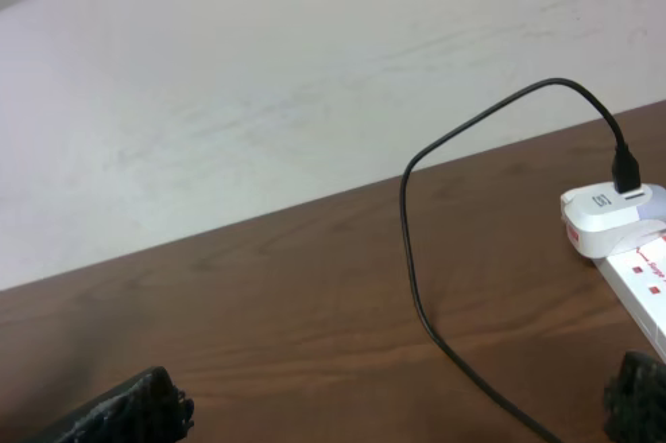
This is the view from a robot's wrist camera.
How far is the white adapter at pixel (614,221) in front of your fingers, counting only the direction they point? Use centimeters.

20.9 cm.

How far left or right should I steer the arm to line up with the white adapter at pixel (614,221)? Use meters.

0.157 m right.

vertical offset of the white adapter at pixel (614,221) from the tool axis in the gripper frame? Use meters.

0.042 m down.

